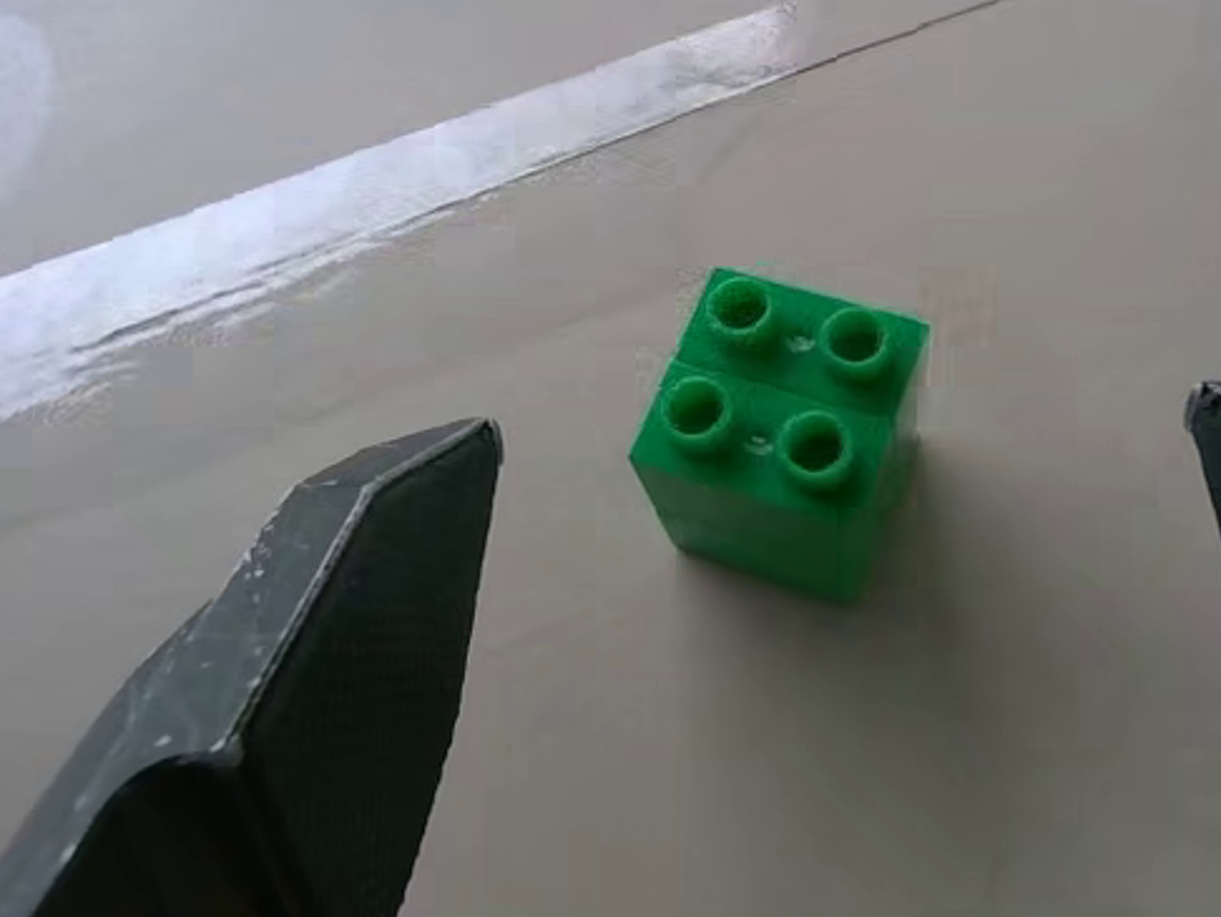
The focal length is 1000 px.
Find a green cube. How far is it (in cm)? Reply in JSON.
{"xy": [770, 461], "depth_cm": 12.3}
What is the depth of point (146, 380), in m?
0.171
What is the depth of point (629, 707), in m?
0.141
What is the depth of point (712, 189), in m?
0.177
